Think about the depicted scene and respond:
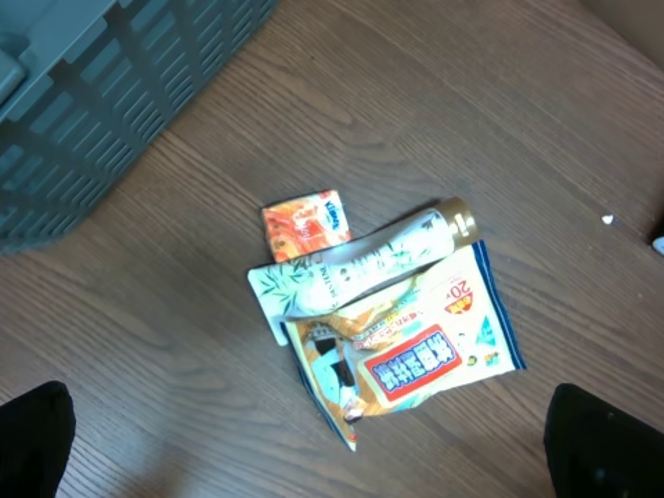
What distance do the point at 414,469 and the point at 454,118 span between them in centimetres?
35.9

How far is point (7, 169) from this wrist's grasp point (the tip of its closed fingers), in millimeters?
218

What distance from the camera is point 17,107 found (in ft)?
0.61

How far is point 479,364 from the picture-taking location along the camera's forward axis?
43.9 cm

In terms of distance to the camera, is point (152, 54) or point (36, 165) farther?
point (152, 54)

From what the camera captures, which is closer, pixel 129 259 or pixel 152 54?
pixel 152 54

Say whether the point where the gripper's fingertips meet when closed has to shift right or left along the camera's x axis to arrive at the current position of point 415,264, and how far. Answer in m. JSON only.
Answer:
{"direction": "right", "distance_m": 0.082}

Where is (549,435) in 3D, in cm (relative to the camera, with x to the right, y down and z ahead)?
(4.3, 3.7, 9.1)

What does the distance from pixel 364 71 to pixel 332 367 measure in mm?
293

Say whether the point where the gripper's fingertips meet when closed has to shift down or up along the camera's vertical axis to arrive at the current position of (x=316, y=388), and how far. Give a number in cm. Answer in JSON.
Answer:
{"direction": "down", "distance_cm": 8.6}

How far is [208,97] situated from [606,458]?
435mm

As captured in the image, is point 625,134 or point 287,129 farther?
point 625,134

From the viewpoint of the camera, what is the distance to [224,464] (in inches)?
16.79

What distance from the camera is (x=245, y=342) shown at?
43.2 cm

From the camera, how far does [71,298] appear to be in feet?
1.34

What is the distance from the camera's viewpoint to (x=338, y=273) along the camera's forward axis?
40.7 cm

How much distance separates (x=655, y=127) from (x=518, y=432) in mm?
358

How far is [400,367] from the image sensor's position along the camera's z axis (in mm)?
410

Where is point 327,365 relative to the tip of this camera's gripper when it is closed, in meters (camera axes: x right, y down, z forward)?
(0.002, 0.066, 0.289)

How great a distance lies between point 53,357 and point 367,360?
29.4cm

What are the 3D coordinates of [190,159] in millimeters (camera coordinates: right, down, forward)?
(-138, -87, 429)

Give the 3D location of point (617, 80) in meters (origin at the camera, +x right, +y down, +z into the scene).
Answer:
(0.307, -0.181, 0.500)

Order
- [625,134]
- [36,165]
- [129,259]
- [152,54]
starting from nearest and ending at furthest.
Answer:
1. [36,165]
2. [152,54]
3. [129,259]
4. [625,134]

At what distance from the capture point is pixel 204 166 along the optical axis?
0.43 m

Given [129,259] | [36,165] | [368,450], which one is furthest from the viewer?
[368,450]

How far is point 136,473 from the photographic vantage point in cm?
41.4

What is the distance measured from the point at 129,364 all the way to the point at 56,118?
26.5cm
